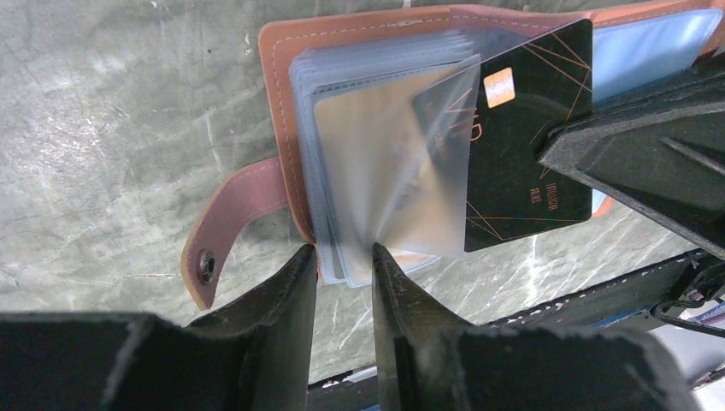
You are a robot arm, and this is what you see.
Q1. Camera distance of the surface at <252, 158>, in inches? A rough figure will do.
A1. 5 in from the camera.

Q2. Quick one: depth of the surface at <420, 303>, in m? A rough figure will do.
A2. Close to 0.09 m.

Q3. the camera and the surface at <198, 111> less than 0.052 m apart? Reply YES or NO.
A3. NO

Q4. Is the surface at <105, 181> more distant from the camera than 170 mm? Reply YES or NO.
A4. NO

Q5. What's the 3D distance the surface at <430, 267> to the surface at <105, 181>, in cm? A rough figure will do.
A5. Roughly 15 cm.

